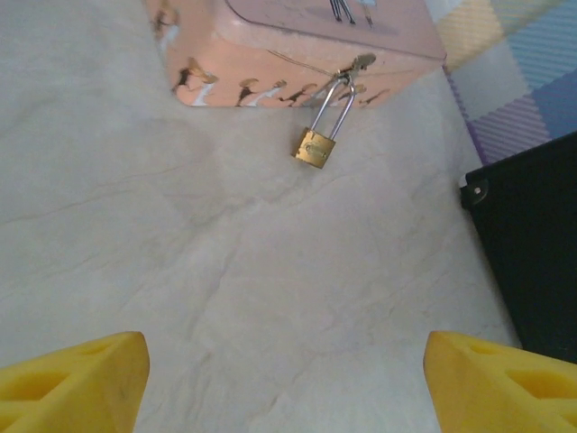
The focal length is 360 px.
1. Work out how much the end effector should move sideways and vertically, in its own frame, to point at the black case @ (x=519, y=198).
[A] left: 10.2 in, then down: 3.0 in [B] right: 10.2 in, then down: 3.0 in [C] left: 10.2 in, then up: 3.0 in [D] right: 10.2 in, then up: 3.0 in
B
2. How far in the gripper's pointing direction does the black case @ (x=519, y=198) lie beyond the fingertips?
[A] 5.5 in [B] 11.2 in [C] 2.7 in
B
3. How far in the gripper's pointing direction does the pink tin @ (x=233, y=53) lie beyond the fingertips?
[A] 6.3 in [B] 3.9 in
A
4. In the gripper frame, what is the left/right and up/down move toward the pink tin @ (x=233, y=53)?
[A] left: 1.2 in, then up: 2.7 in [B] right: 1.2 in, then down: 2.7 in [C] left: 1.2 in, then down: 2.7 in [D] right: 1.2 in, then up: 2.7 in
A
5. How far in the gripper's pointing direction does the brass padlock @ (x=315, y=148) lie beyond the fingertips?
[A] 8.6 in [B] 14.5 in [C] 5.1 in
A
